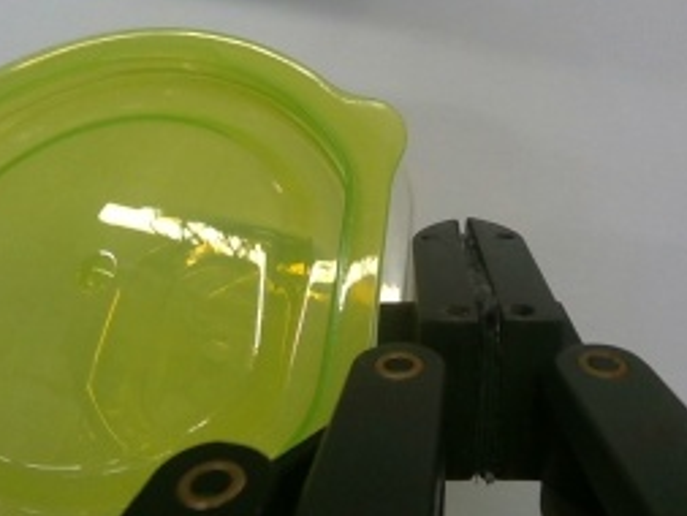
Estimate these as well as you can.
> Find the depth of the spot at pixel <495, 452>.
Approximately 7.8 cm
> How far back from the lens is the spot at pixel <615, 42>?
Approximately 17.9 cm
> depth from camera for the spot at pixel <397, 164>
Approximately 17.3 cm
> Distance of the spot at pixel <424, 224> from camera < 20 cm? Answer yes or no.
Yes
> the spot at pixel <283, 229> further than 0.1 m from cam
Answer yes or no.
Yes
